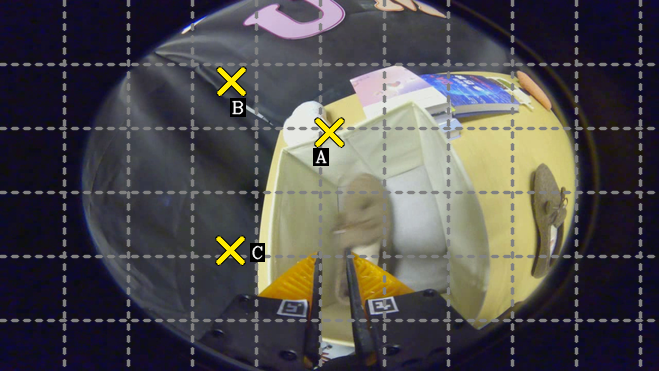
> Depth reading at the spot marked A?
About 42.4 centimetres
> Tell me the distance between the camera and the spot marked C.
About 48.4 centimetres
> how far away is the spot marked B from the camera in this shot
About 45.3 centimetres
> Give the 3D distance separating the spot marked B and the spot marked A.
About 54.7 centimetres
